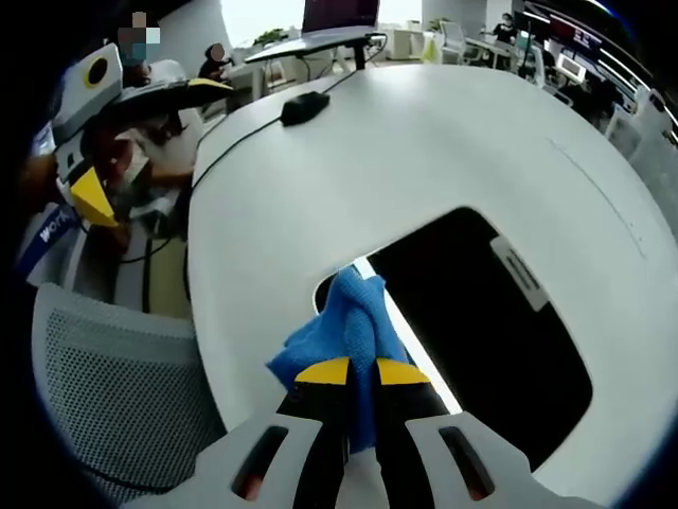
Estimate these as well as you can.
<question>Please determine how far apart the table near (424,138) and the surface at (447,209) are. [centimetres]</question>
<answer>12.1</answer>
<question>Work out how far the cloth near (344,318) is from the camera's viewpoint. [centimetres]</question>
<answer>12.4</answer>
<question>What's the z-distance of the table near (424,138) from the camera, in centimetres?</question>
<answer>24.1</answer>
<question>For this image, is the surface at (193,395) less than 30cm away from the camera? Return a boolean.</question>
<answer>true</answer>
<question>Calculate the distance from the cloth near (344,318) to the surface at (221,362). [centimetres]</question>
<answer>10.9</answer>
